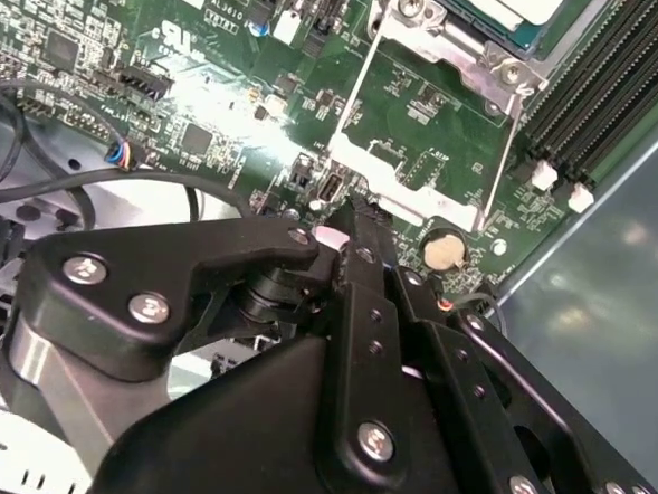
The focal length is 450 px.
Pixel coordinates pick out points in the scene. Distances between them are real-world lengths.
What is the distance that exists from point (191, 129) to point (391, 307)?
0.424ft

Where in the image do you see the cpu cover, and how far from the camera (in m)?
(391, 184), 0.148 m

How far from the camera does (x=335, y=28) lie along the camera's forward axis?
0.164m

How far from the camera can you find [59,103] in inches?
7.16

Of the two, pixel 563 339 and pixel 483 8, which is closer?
pixel 483 8

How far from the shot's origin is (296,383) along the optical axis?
0.244 ft

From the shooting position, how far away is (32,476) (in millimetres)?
184

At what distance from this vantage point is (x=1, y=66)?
174 millimetres

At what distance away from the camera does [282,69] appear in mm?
173

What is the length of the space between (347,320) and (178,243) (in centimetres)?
3.7

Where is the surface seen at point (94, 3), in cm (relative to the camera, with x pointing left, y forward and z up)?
(8.6, 16.2, 8.9)

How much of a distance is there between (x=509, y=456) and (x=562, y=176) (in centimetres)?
14.2

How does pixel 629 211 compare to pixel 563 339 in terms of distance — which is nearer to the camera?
pixel 629 211

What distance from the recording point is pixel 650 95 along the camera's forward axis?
173 mm

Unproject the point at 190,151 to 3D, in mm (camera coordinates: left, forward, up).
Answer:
(60, 192, 41)

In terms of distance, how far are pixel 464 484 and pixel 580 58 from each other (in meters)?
0.165

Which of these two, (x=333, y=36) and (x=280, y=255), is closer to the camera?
(x=280, y=255)

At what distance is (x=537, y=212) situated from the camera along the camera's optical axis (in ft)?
0.672
